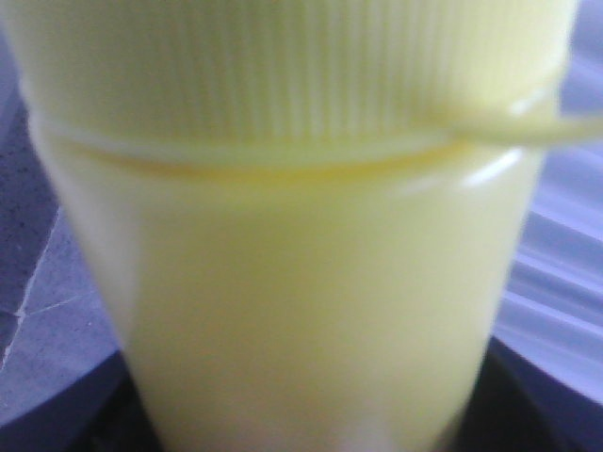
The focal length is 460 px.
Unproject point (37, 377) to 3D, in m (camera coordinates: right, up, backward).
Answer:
(-0.173, -0.107, -0.309)

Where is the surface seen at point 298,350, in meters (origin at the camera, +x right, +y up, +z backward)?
(0.000, -0.030, -0.105)

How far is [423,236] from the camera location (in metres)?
0.113

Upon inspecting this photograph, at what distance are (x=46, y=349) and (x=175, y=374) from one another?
255 millimetres

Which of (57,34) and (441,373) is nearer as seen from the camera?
(441,373)

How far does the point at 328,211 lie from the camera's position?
0.108 m

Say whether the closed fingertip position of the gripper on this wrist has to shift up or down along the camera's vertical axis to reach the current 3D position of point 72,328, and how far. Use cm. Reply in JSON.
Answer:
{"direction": "down", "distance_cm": 5.1}

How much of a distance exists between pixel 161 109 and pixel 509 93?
0.268 m

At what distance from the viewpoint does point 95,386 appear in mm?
68

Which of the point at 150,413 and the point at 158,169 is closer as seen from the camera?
the point at 150,413

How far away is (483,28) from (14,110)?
0.688 feet

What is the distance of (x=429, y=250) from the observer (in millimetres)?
113

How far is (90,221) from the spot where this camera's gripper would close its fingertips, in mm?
68

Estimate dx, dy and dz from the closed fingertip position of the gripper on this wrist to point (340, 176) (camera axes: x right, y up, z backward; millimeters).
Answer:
(8, 42, 0)

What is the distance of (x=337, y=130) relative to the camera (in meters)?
0.114

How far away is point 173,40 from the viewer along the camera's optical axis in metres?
0.106

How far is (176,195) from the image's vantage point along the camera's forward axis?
11.3 centimetres

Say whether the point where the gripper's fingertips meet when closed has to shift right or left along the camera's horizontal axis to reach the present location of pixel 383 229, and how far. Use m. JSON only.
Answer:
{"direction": "right", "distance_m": 0.017}

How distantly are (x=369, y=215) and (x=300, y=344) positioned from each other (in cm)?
3.4

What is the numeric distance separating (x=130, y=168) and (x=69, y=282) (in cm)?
21.2

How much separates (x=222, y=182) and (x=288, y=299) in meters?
0.032

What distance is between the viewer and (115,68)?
109 millimetres

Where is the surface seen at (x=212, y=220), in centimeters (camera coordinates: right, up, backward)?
(-2.0, -0.1, -10.7)

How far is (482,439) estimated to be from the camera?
76mm

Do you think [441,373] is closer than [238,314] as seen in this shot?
Yes
